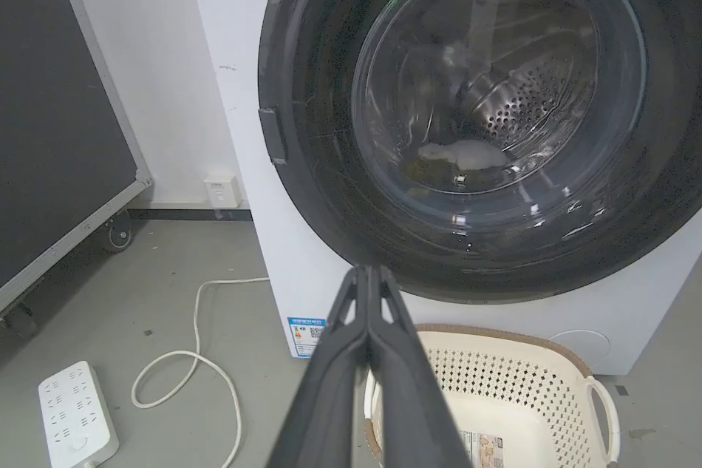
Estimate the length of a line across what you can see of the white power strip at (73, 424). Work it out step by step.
True size ≈ 11.0 cm
Edge pixels: (46, 434), (108, 412)
Apparent size = √((108 − 46)² + (434 − 412)²) = 66 px
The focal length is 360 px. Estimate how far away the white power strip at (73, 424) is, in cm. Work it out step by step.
Depth = focal length × true size / apparent size = 360 × 11.0 / 66 = 60.0 cm
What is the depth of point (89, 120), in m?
0.922
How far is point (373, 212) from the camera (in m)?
0.472
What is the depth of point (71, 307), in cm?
92.8
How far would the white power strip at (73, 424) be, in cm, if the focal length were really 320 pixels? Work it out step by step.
Depth = focal length × true size / apparent size = 320 × 11.0 / 66 = 53.3 cm
